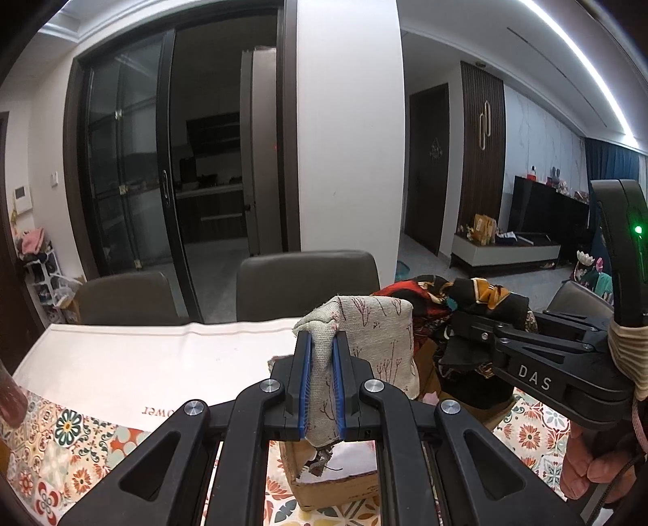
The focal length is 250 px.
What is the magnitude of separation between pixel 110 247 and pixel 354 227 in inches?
64.38

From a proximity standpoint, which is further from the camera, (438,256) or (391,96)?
(438,256)

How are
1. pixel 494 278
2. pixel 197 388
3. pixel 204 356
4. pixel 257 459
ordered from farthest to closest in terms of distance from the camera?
pixel 494 278
pixel 204 356
pixel 197 388
pixel 257 459

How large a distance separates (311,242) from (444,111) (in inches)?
89.93

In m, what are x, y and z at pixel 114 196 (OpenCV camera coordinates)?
(-1.295, -0.493, 1.105)

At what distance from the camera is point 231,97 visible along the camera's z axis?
245.6 cm

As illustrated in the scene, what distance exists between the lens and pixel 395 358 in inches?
5.72

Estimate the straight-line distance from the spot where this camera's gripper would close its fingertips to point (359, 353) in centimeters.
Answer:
2.3

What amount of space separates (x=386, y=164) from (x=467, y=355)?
4.241 feet

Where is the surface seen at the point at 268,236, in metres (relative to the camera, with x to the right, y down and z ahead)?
(-0.322, -0.241, 1.498)

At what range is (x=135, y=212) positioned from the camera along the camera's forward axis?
118.9cm

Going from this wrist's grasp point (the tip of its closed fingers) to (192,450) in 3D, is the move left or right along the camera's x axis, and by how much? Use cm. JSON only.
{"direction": "left", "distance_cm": 3.3}

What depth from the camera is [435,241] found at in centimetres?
276.9

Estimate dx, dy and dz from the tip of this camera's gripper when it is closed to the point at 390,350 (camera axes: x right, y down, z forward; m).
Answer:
(0.042, 0.011, 0.012)

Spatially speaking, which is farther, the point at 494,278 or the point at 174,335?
the point at 494,278

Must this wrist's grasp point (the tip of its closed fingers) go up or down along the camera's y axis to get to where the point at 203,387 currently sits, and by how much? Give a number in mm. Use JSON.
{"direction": "down", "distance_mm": 164}

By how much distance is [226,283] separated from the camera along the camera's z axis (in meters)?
2.18

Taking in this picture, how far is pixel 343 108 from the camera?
1056mm

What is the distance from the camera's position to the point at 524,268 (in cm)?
226.0

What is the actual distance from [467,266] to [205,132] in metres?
3.54

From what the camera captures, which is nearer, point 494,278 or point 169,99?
point 169,99

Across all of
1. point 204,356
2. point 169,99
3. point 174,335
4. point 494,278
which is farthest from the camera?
point 494,278

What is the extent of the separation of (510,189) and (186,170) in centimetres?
422.1

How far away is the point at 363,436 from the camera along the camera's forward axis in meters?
0.07

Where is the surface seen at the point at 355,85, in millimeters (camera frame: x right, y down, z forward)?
(176, -973, 1001)

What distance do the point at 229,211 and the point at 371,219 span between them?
2.26m

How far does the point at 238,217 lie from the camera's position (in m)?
3.04
